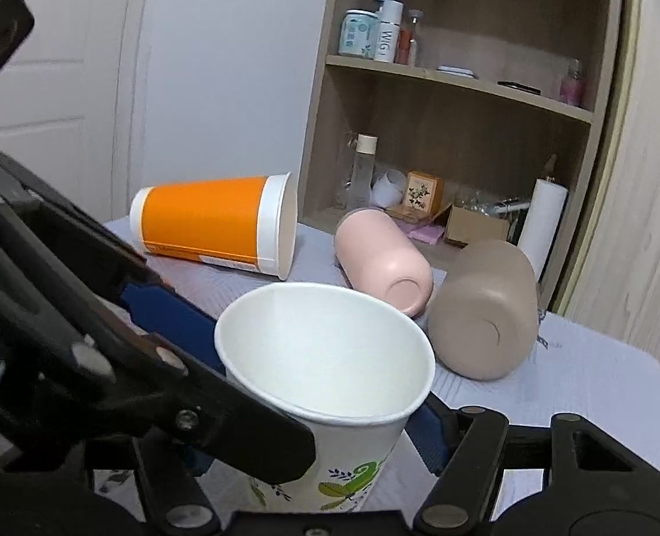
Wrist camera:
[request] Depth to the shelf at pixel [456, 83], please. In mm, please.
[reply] 646 mm
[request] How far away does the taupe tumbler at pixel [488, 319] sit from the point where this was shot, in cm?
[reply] 26.0 cm
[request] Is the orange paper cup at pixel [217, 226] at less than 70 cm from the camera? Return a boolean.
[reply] True
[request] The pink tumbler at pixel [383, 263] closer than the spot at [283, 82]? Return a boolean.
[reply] True
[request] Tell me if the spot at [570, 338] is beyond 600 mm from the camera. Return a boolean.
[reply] False
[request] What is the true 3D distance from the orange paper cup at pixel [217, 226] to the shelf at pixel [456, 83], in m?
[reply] 0.505 m
